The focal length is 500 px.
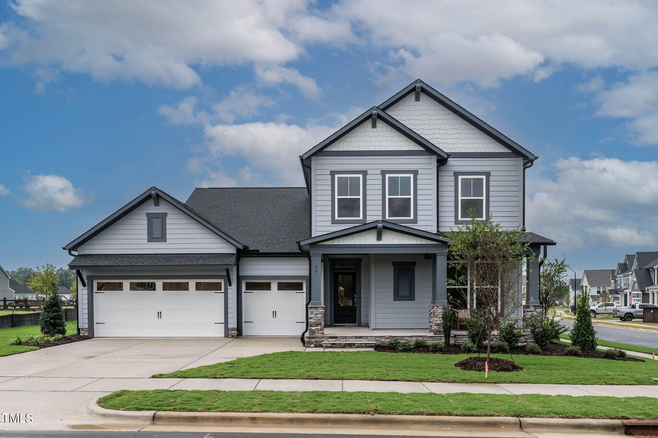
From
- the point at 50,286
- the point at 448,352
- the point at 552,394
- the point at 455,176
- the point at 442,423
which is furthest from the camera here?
the point at 50,286

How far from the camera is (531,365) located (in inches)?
520

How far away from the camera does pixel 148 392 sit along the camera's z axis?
31.1 ft

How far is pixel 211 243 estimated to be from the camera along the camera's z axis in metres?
19.7

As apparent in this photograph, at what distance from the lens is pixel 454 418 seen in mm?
8141

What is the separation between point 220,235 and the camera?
1939 centimetres

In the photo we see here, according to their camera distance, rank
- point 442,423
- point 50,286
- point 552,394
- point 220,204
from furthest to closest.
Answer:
point 50,286 > point 220,204 > point 552,394 > point 442,423

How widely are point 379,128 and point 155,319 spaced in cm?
1154

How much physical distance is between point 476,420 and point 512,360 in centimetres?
571

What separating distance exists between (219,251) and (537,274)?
12.1 metres

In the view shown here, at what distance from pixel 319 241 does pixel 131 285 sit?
323 inches

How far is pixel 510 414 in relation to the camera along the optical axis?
8336 mm

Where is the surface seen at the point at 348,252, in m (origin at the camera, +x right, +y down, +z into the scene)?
(0.70, 1.20, 17.69)

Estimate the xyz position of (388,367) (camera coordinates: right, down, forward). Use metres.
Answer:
(1.49, 3.75, 12.60)

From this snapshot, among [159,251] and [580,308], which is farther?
[159,251]

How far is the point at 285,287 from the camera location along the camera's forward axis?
66.4ft

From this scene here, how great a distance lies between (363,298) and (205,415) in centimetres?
1231

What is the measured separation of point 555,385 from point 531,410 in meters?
2.93

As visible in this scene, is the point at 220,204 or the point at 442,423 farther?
the point at 220,204

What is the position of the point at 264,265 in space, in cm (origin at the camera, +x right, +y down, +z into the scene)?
(-261, 186, 2014)

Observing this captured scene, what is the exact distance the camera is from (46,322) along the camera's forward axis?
18.6m

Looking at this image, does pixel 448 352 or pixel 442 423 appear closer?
pixel 442 423

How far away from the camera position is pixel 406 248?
57.1 ft
